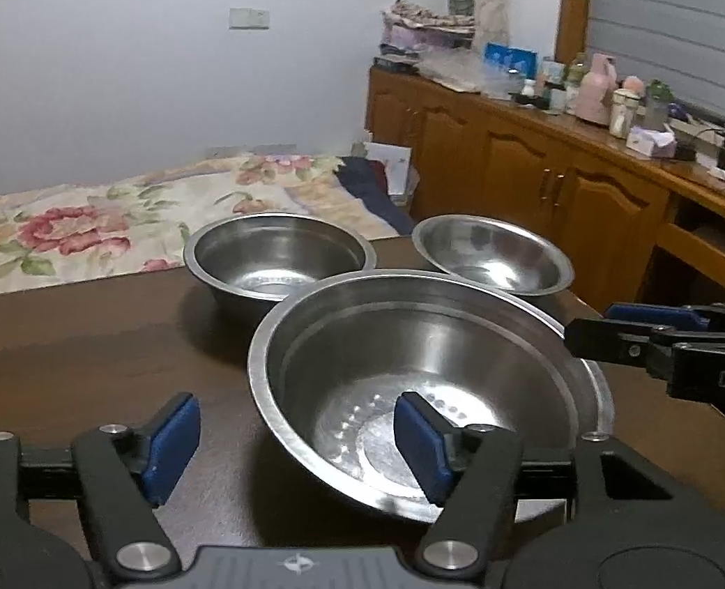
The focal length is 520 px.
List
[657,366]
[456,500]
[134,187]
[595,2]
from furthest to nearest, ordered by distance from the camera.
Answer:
[595,2], [134,187], [657,366], [456,500]

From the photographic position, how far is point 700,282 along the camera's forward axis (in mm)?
1210

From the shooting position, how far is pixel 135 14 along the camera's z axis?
1686 millimetres

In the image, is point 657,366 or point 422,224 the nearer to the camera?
point 657,366

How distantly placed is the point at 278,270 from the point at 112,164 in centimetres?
189.5

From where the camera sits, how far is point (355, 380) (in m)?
0.296

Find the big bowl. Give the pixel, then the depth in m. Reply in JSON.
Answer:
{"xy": [424, 358], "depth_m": 0.311}

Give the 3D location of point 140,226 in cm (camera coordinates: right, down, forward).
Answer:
(-49.4, -15.3, 107.9)

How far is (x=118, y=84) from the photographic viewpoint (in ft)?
5.873

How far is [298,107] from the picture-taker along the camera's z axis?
223.8cm

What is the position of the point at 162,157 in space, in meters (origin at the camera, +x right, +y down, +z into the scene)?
(-0.846, -0.586, 2.044)

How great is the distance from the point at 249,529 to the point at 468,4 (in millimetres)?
2508

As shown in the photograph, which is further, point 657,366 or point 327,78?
point 327,78

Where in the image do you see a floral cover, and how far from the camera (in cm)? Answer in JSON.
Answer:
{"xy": [75, 231], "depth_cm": 101.7}

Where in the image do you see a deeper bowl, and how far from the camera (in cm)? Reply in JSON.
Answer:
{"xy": [279, 258], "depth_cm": 40.2}

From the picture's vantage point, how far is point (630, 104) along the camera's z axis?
4.607 feet

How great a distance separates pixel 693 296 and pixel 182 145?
1.993 meters

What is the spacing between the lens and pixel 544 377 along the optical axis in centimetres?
27.7

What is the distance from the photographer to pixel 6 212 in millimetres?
1070

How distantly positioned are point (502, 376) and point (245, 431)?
0.492ft
